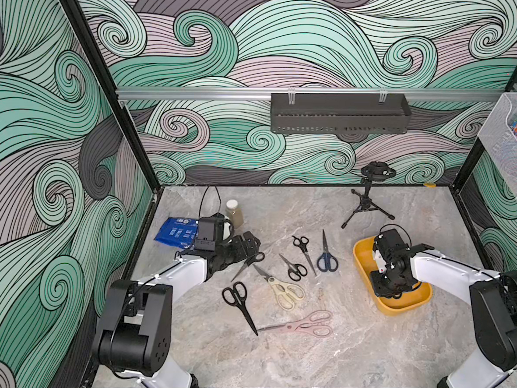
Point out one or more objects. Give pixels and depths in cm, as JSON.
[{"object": "pink scissors", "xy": [312, 324], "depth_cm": 88.5}, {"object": "cream kitchen scissors", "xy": [285, 294], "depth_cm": 93.8}, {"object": "large black scissors", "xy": [236, 296], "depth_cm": 94.1}, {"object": "black mini tripod", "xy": [376, 171], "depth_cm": 88.7}, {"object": "small spice bottle", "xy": [235, 213], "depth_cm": 104.8}]
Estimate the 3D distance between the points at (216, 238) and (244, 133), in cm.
47.7
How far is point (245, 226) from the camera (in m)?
1.116
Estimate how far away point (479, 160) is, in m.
1.144
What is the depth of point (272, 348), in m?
0.849
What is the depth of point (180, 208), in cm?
117.2
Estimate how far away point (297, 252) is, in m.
1.051
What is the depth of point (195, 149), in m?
1.151
